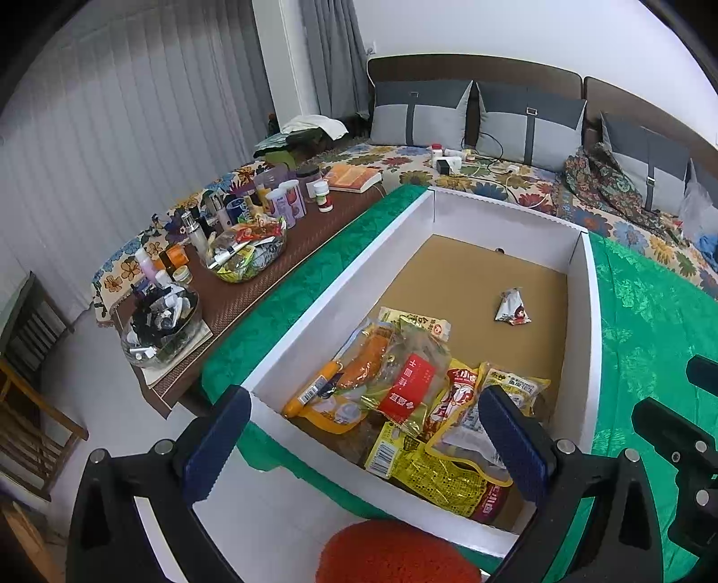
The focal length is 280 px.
pixel (307, 124) depth value = 125 centimetres
pixel (289, 350) depth value = 28 centimetres
pixel (202, 254) depth value = 67 centimetres
pixel (558, 235) depth value = 39 centimetres
pixel (530, 247) depth value = 44 centimetres
